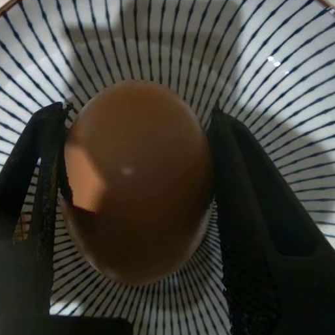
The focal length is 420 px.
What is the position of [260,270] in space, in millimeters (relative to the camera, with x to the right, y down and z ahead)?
(17, 20, 87)

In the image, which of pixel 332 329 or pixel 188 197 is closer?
pixel 332 329

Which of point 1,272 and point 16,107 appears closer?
point 1,272

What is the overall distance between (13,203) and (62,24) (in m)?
0.080

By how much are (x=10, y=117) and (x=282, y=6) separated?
10.7 centimetres

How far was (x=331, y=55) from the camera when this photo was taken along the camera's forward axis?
168 millimetres

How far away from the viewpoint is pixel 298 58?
0.171m

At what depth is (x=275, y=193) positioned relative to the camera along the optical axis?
101 millimetres

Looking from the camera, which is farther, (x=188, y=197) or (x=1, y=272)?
(x=188, y=197)

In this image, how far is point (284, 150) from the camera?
184mm

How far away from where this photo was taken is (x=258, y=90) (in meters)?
0.177

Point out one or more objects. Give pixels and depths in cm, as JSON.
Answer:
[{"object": "striped dish", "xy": [303, 102], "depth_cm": 17.7}]

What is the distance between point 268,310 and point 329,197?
0.113m

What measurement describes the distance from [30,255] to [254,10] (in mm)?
125

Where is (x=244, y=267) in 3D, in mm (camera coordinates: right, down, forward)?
(16, 21, 95)

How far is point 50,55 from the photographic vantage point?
0.148 metres

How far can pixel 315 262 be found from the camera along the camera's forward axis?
8.6 cm

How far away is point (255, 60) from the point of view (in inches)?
6.79
